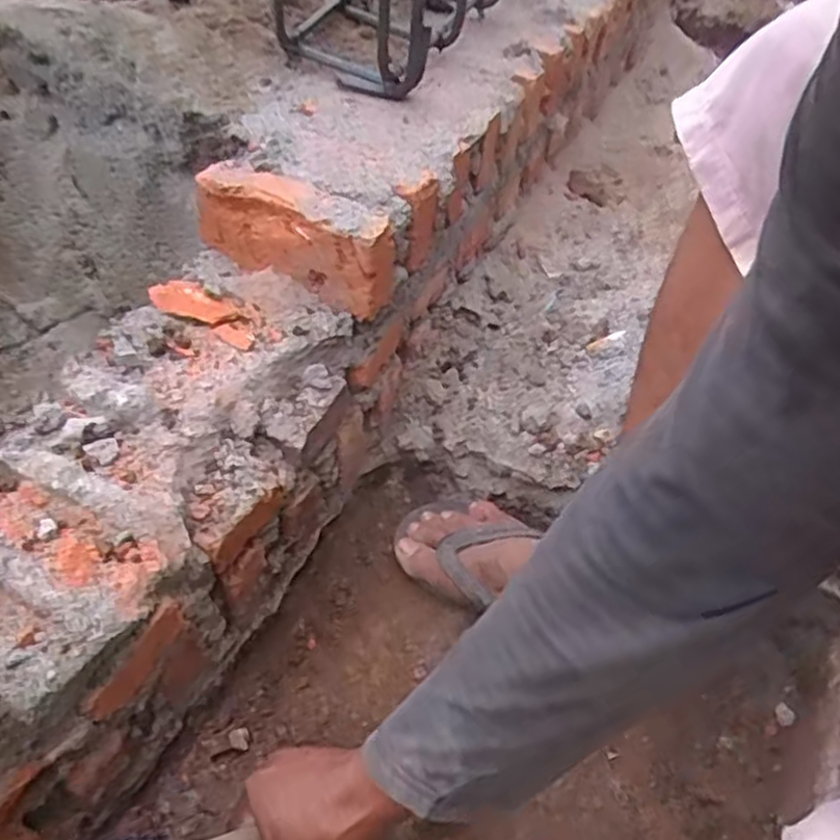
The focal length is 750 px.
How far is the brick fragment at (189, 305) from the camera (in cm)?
57.5
